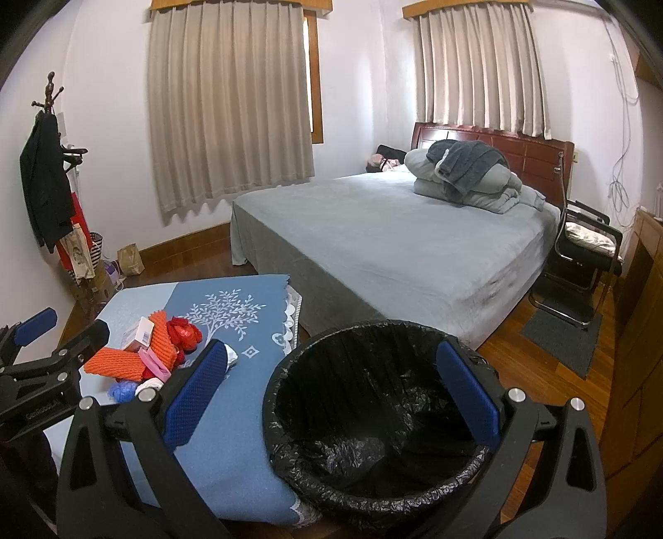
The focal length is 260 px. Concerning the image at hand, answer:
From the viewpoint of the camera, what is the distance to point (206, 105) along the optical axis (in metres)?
1.594

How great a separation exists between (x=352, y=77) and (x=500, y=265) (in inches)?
106.72

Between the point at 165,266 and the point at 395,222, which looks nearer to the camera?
the point at 395,222

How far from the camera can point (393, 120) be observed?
266.6 centimetres

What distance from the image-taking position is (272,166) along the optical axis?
2174 mm

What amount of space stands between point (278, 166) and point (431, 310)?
2117 millimetres

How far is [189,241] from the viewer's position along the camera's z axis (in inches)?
81.13

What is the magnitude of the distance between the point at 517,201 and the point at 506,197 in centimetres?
24.5

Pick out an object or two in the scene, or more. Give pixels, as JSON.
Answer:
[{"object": "black-lined trash bin", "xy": [373, 489]}]

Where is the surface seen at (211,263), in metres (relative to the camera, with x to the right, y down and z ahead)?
(-0.978, -0.067, 1.871)

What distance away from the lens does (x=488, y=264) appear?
28.83 inches

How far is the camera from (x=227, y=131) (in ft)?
5.950

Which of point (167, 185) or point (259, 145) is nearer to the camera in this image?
point (167, 185)

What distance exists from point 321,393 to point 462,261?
60.4 cm

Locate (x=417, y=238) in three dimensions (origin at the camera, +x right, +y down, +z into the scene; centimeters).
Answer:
(31.5, -12.8, 90.9)

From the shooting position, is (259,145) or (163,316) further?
(259,145)

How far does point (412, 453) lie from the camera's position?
1.153 ft

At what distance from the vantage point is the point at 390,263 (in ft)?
2.449
